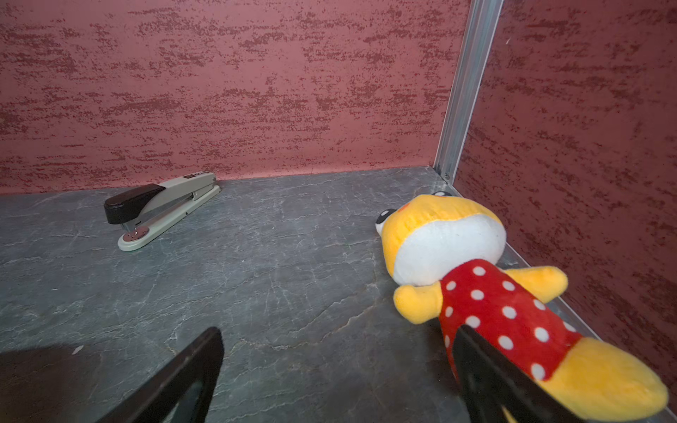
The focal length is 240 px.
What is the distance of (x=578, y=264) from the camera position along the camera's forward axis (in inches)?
10.68

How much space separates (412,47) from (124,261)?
0.50 meters

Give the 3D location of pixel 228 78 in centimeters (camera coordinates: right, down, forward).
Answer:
(-16.9, -19.3, 37.9)

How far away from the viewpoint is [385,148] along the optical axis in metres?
0.48

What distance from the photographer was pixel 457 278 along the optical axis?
0.19 m

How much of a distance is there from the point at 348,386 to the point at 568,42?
0.40m

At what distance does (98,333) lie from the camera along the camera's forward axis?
0.725 ft

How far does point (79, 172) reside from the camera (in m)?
0.43

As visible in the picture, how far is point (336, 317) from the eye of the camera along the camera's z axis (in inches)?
8.96

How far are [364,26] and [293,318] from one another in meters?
0.40

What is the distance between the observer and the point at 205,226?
34.0 cm

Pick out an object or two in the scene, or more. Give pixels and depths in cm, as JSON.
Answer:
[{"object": "plush", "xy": [476, 292], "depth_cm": 17.4}]

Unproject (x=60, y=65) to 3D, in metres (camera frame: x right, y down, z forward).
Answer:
(-0.399, -0.194, 0.345)

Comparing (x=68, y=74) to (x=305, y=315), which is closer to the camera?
(x=305, y=315)

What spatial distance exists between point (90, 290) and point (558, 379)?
1.344 ft

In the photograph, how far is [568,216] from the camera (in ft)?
0.91

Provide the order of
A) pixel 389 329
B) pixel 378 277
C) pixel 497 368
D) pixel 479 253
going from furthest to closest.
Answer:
pixel 378 277 → pixel 389 329 → pixel 479 253 → pixel 497 368

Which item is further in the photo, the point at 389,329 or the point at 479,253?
the point at 389,329
